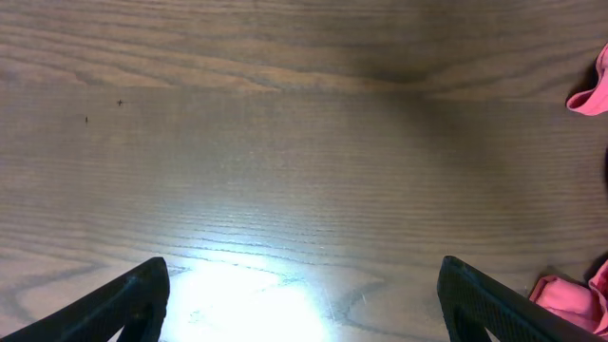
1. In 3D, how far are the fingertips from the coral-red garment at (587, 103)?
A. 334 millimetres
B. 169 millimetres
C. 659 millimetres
A
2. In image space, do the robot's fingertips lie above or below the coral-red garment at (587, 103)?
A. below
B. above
A
